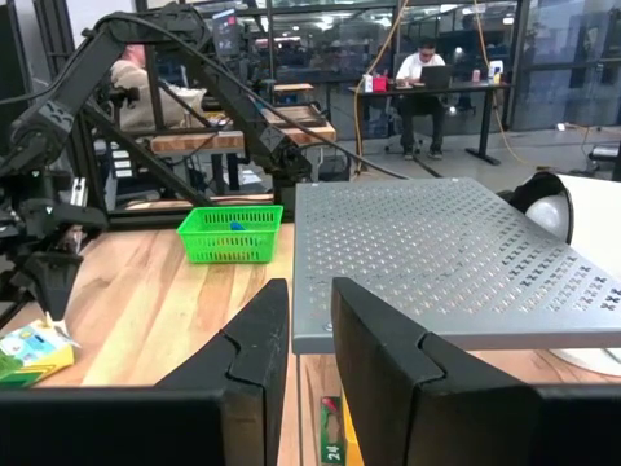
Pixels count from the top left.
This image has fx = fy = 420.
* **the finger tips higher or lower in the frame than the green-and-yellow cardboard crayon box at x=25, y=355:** higher
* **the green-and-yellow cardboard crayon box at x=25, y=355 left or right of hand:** left
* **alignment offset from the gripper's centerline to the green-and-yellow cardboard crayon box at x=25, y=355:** 26 cm left and 20 cm down
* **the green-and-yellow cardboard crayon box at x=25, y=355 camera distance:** 42 cm
